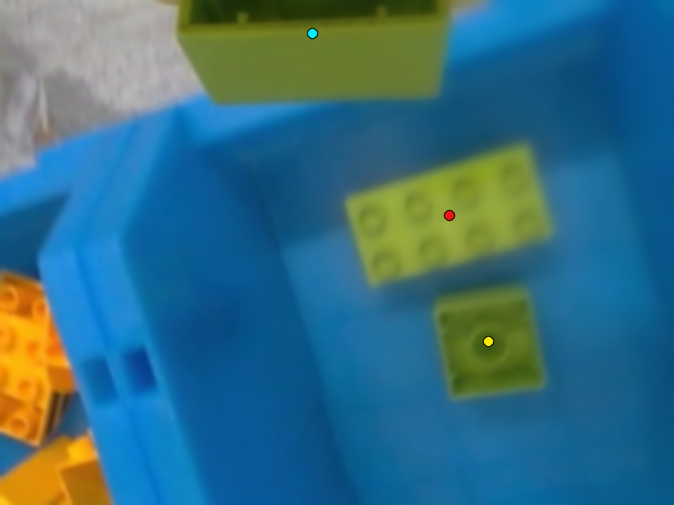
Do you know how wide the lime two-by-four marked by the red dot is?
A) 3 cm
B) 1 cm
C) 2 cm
A
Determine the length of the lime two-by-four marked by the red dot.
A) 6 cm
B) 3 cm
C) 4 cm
A
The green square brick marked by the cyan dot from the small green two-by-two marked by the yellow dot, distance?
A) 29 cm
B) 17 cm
B
